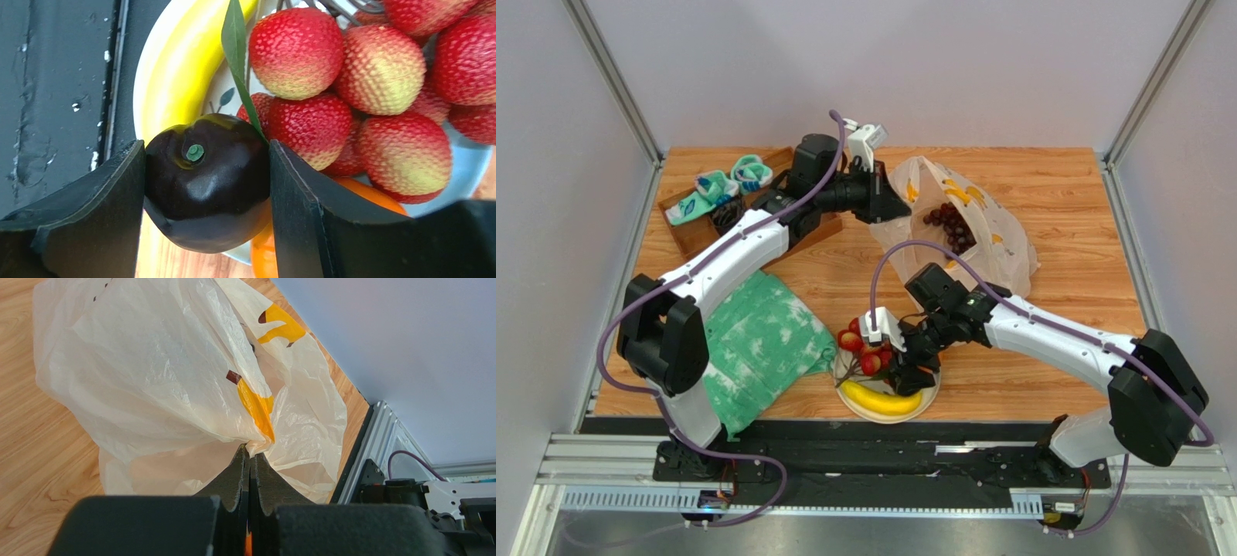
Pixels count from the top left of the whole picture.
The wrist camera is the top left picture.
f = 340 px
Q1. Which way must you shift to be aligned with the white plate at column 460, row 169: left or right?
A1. right

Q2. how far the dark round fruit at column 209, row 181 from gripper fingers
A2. about 0.9 inches

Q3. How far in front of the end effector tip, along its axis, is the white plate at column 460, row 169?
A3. about 0.7 inches

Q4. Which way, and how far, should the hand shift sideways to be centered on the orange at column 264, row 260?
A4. right: 1.2 inches

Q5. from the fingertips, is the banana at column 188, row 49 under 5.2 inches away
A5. yes

